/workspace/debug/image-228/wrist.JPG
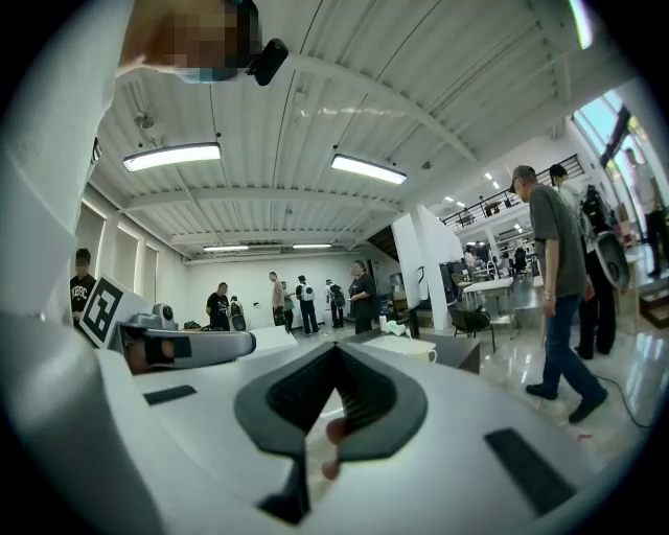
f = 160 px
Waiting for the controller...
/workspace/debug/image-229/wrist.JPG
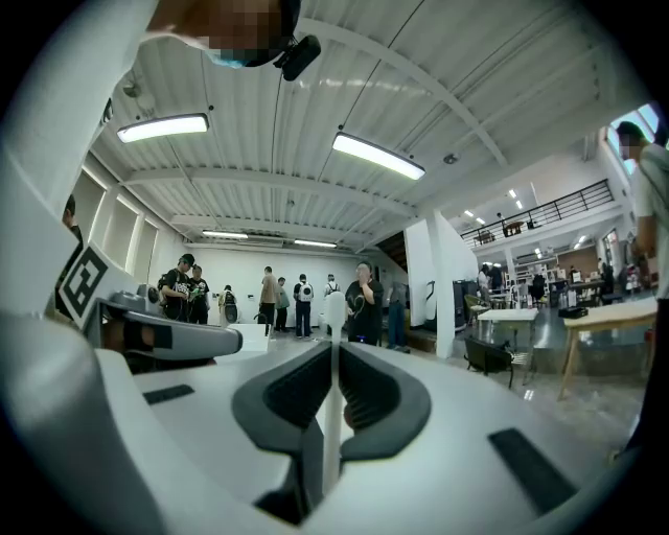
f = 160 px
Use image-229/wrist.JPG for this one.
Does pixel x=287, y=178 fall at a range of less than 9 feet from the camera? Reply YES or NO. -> YES
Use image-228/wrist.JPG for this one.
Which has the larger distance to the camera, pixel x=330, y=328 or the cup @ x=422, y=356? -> pixel x=330, y=328
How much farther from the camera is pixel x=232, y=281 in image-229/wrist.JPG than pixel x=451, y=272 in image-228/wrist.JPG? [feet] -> 3.2
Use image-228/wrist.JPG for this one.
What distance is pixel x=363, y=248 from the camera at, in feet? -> 18.4
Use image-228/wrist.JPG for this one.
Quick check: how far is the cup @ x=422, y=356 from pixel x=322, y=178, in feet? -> 8.4
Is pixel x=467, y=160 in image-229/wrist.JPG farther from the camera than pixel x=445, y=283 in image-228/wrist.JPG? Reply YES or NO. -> NO
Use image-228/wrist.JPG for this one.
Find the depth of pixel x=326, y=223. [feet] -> 13.0
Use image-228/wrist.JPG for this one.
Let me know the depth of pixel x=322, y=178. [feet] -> 7.5
